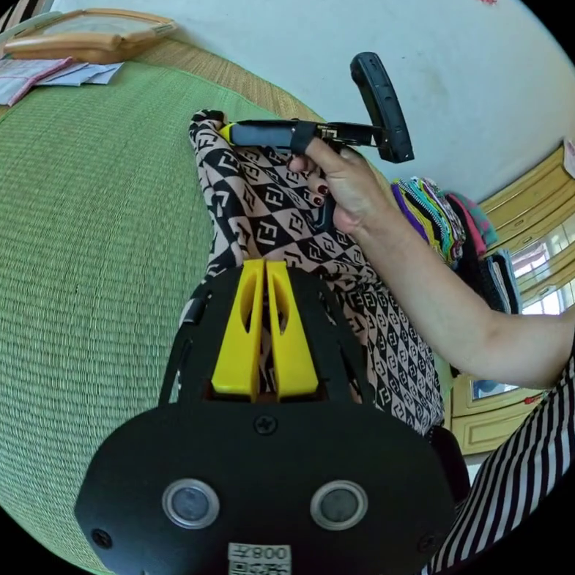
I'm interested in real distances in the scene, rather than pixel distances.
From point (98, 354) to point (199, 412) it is sixteen centimetres.
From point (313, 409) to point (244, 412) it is two centimetres.
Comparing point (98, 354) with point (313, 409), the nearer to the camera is point (313, 409).
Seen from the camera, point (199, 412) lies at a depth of five centimetres.
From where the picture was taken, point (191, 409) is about five centimetres away.
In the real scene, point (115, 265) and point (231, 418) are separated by nineteen centimetres, point to point.
